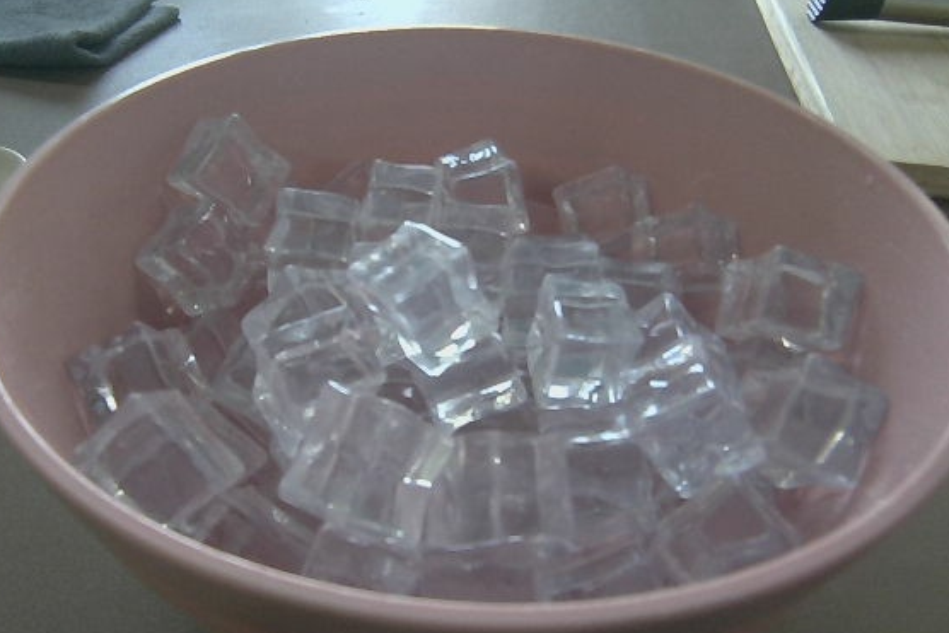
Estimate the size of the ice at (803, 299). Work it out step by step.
True span ≈ 3.1 cm
Edge pixels: (722, 287), (857, 308)
Span in the image = sqrt((857 - 722)^2 + (308 - 287)^2) = 137 px
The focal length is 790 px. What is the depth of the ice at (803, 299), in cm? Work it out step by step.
Distance from the camera = focal length * true span / span in the image = 790 * 3.1 / 137 = 17.9 cm
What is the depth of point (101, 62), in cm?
45.6
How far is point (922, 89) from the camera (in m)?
0.41
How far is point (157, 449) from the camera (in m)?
0.15
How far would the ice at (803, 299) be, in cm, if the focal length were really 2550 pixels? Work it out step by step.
Distance from the camera = focal length * true span / span in the image = 2550 * 3.1 / 137 = 57.7 cm
